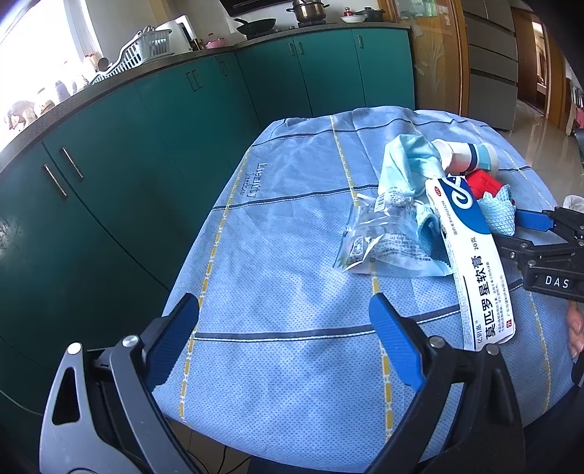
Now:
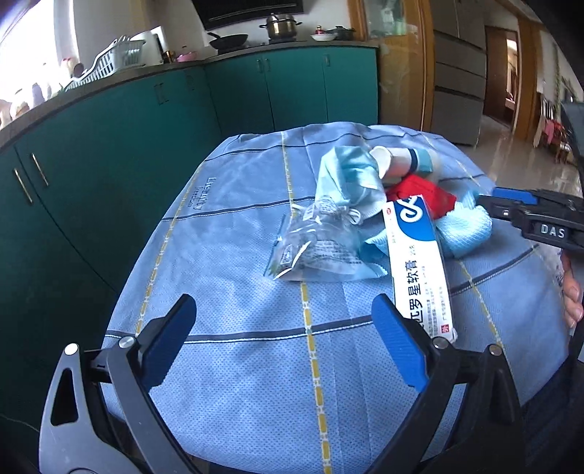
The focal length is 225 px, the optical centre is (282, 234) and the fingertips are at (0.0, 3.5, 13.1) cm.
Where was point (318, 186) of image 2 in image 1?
[383, 175]
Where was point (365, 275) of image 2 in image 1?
[432, 272]
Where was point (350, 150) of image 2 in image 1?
[413, 139]
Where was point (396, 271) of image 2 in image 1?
[464, 269]
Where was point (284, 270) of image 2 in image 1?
[353, 262]
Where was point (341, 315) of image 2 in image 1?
[411, 311]
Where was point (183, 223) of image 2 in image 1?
[237, 211]
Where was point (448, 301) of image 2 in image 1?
[509, 299]
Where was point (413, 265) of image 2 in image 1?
[479, 262]
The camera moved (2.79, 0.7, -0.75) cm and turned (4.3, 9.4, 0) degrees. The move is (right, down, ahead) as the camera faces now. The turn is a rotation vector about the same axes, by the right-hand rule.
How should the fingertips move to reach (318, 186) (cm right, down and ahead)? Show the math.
Same point in image 1: (383, 175)
Lens distortion: too large to triangulate
Depth: about 22.7 cm
Right of the camera: about 3.7 cm
Down from the camera: about -5.0 cm
Offset = (right, down, depth) - fingertips = (3.7, -5.0, 22.7) - (0.0, 3.5, 13.1) = (3.7, -8.5, 9.6) cm
Would the fingertips close on that exact spot? no
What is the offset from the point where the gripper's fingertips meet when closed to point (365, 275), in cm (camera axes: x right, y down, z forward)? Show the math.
Same point in image 1: (432, 272)
Lens distortion: too large to triangulate
Depth: about 16.9 cm
Right of the camera: about 6.6 cm
Down from the camera: about 3.3 cm
Offset = (right, down, depth) - fingertips = (6.6, 3.3, 16.9) - (0.0, 3.5, 13.1) = (6.6, -0.2, 3.8) cm
Would the fingertips close on that exact spot? no
